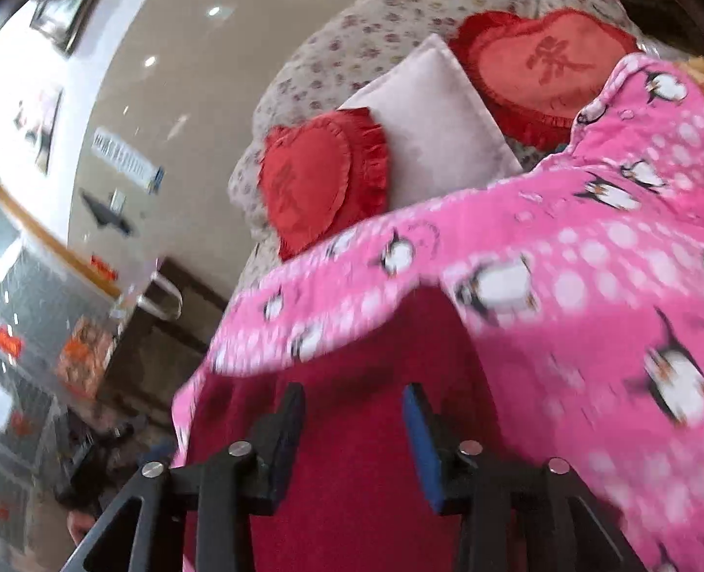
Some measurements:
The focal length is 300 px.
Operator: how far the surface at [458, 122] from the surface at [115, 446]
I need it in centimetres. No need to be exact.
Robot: 71
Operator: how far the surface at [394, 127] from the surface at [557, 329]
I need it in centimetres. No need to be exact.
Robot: 51
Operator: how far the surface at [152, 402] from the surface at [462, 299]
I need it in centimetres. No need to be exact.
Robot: 166
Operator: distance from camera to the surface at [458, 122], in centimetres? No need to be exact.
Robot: 48
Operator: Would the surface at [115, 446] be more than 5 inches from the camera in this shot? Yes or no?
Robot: yes
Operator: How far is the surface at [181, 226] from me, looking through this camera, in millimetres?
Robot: 1440
